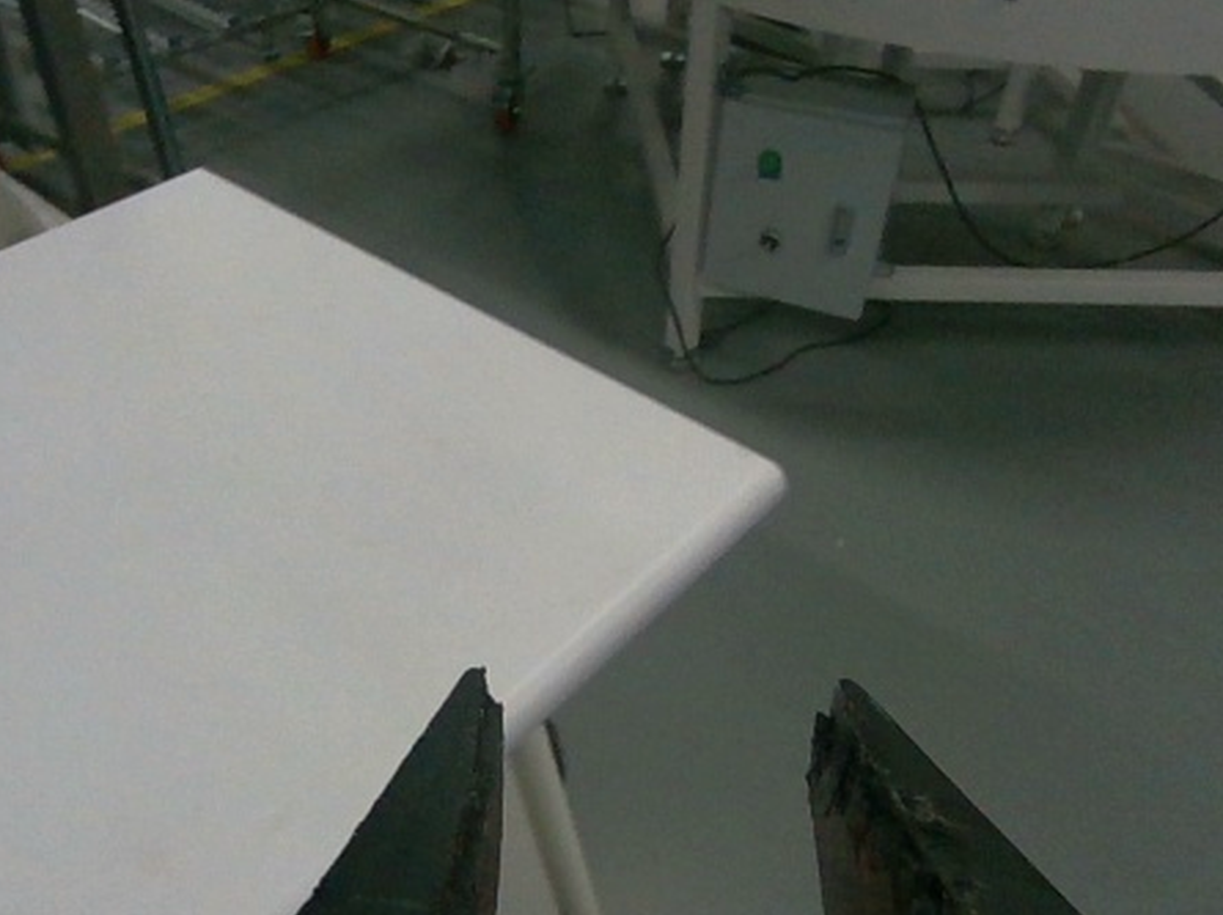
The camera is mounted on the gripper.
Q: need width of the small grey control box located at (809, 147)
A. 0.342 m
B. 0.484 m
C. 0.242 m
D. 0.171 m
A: C.
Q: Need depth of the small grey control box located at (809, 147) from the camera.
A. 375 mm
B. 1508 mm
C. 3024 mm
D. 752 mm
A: B.
